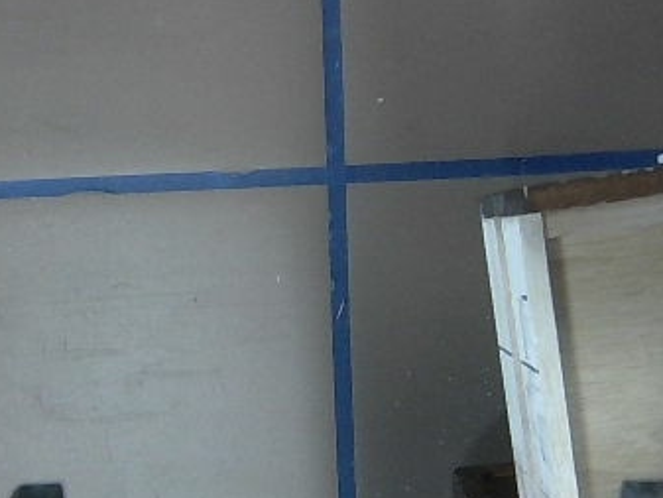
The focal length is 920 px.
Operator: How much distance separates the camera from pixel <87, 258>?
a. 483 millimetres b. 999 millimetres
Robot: a
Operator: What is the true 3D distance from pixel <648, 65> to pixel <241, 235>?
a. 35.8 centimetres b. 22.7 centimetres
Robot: b
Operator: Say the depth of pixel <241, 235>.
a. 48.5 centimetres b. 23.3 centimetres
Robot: a
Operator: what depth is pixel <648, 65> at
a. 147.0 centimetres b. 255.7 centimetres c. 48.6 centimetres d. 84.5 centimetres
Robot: c
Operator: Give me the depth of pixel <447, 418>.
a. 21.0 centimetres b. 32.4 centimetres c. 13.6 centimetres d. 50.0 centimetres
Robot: d
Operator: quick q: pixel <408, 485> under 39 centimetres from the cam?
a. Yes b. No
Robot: b
